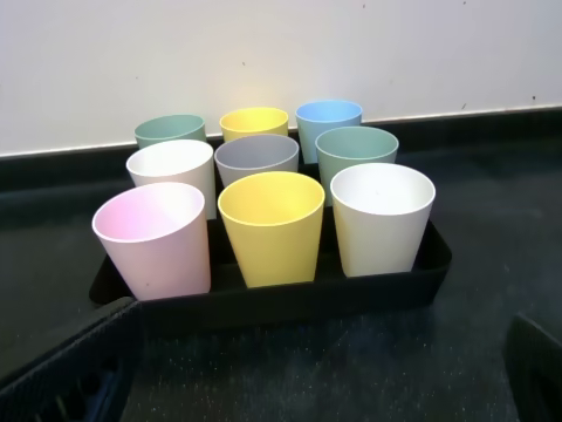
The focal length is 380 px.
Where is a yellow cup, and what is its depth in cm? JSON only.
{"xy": [272, 201], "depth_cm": 30.1}
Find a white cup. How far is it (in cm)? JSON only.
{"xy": [384, 192], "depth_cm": 30.2}
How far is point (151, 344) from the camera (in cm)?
27.5
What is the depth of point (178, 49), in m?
0.42
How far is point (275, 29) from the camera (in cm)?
41.8
